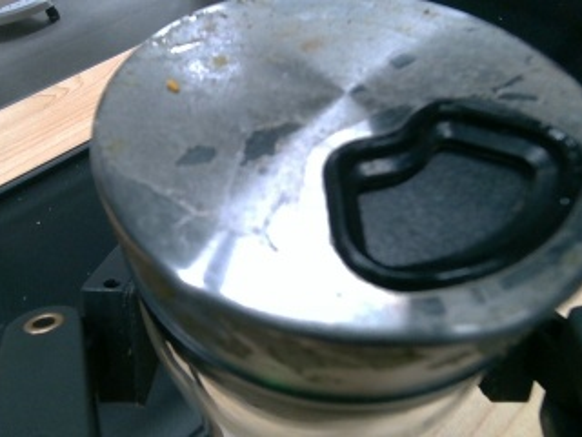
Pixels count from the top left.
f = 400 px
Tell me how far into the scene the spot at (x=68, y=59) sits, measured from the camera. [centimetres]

141.3 cm

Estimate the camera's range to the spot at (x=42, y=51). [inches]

57.1 in

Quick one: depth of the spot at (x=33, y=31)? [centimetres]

154.8 cm

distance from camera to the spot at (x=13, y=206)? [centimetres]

21.8 cm

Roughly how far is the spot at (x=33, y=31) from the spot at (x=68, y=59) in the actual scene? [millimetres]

324 mm

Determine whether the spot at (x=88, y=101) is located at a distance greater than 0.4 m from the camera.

No

